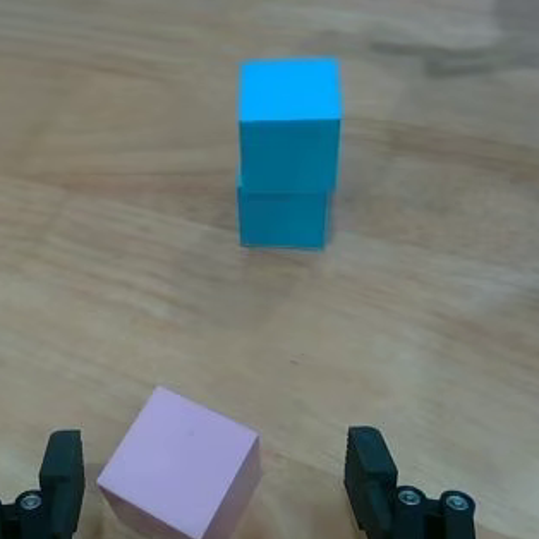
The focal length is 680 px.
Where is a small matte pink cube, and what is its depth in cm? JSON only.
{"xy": [181, 466], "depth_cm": 16.5}
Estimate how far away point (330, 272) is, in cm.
23.4
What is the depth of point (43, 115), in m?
0.309
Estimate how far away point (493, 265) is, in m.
0.227
